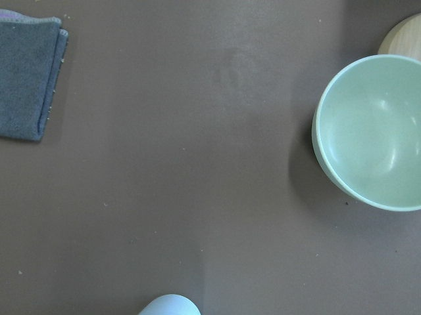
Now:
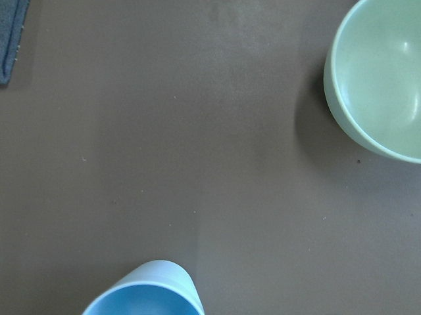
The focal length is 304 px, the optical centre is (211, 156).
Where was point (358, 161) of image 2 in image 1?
[346, 203]
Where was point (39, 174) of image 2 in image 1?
[67, 218]
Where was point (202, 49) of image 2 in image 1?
[207, 107]
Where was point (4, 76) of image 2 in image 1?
[38, 133]
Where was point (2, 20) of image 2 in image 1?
[38, 87]
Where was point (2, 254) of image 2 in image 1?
[33, 289]
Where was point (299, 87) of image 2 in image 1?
[292, 138]
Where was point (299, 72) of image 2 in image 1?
[292, 125]
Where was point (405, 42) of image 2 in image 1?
[383, 100]
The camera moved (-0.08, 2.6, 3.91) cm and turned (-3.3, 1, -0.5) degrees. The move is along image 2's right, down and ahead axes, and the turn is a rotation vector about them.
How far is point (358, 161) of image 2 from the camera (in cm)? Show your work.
Match in image 1: (346, 203)
Lens distortion: small
Without the rotation = (346, 203) rotated by (3.3, -1, 0.5) degrees = (338, 186)
Disparity in y = 186 - 161 = 25 px
Pixels from centre = 186 - 156 = 30 px
Depth = (focal length * move down - pixels from centre * move ahead) / disparity = (304 * 2.6 - 30 * 3.91) / 25 = (790.4 - 117.3) / 25 = 673.1 / 25 = 26.9 cm
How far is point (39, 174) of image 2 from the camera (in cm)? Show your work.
Match in image 1: (67, 218)
Lens distortion: small
Without the rotation = (67, 218) rotated by (3.3, -1, 0.5) degrees = (61, 199)
Disparity in y = 199 - 174 = 25 px
Pixels from centre = 199 - 156 = 43 px
Depth = (focal length * move down - pixels from centre * move ahead) / disparity = (304 * 2.6 - 43 * 3.91) / 25 = (790.4 - 168.13) / 25 = 622.27 / 25 = 24.9 cm
